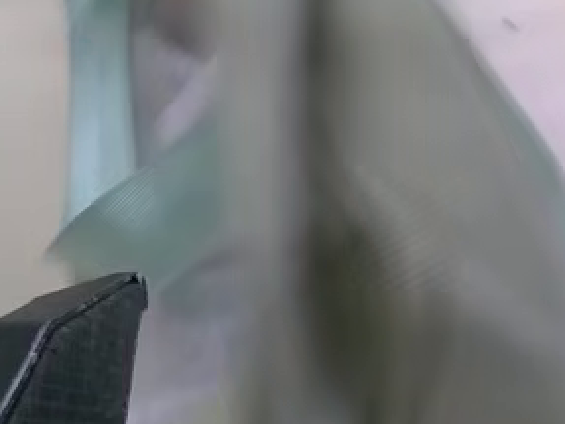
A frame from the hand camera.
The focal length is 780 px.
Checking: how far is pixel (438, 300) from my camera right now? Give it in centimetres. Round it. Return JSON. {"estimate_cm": 10}
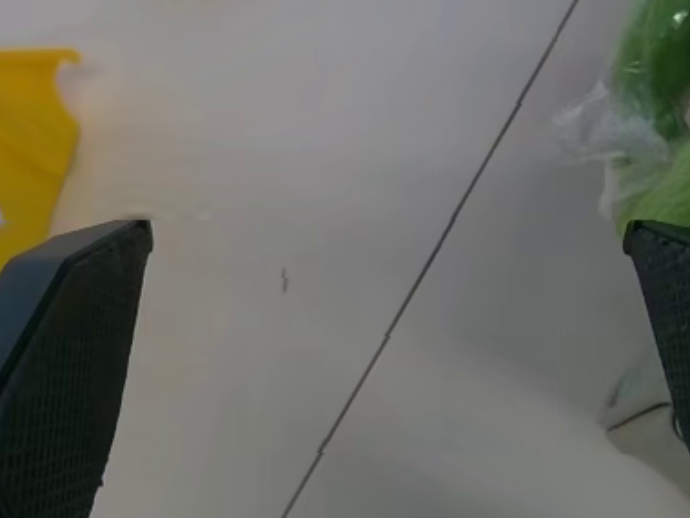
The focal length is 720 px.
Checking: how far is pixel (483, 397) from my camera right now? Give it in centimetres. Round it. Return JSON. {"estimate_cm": 22}
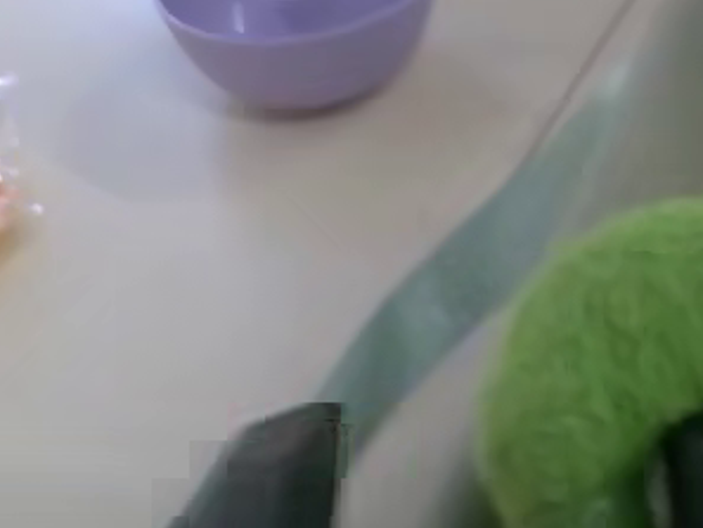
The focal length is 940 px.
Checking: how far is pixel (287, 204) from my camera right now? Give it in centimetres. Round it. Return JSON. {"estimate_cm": 41}
